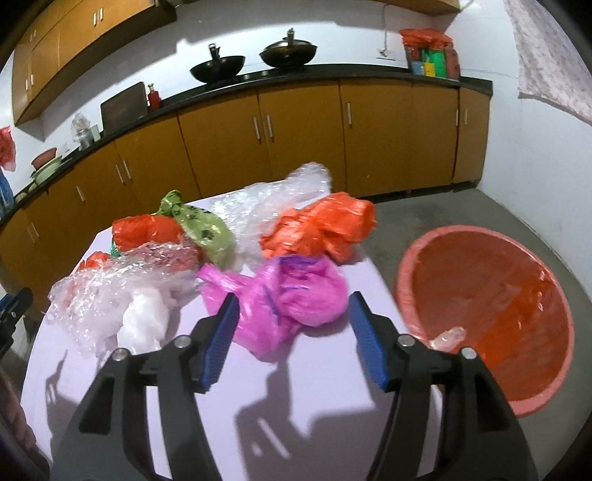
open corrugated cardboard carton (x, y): No open corrugated cardboard carton in this image
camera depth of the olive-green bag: 25.3 cm
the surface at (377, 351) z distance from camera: 7.1 cm
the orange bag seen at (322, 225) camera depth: 21.6 cm
